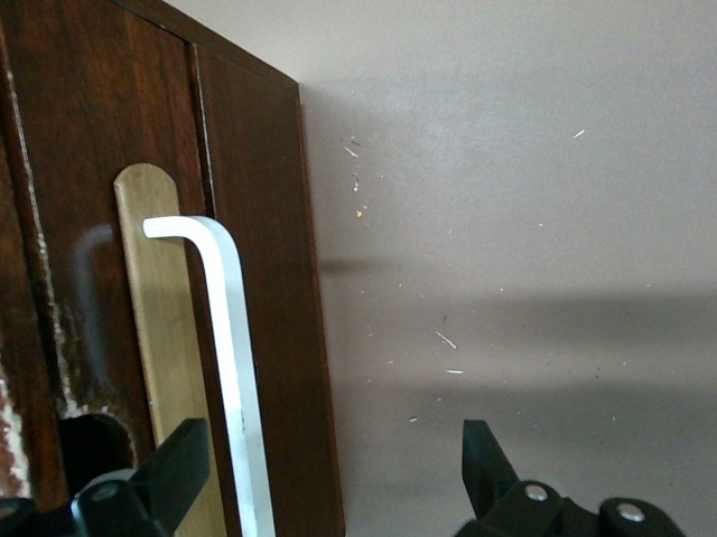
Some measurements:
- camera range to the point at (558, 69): 25 centimeters
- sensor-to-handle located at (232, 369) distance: 16 centimeters
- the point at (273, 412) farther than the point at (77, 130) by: 10 centimeters
